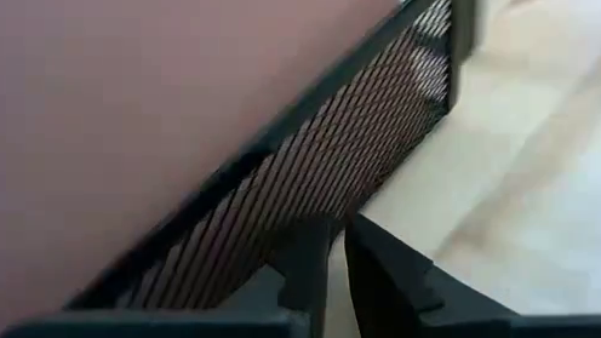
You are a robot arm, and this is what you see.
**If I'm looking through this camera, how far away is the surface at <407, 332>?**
Approximately 0.061 m.

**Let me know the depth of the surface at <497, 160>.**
0.128 m.

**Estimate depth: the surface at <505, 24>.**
Roughly 0.169 m from the viewpoint.

